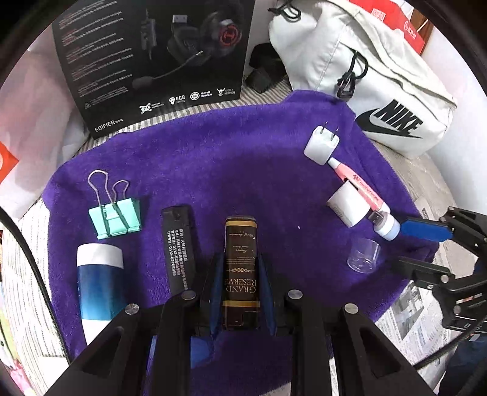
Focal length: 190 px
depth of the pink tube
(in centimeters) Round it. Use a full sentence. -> In this image, the depth of the pink tube is roughly 15 cm.
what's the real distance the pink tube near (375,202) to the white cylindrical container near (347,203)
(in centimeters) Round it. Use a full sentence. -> From the pink tube near (375,202) to the white cylindrical container near (347,203) it is 5 cm.
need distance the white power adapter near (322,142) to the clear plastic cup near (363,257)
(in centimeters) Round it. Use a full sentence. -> Taking depth into account, the white power adapter near (322,142) and the clear plastic cup near (363,257) are 11 cm apart.
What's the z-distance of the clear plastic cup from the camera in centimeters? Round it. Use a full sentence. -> The clear plastic cup lies at roughly 12 cm from the camera.
